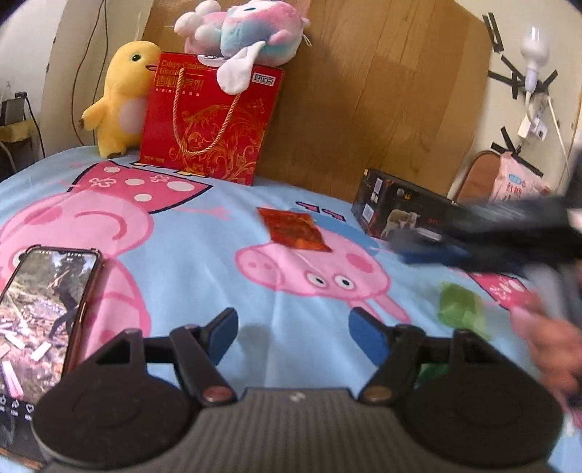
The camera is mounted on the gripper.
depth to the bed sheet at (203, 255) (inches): 8.4
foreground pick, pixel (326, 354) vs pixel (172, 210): pixel (326, 354)
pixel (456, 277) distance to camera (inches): 12.8
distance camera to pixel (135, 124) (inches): 14.0
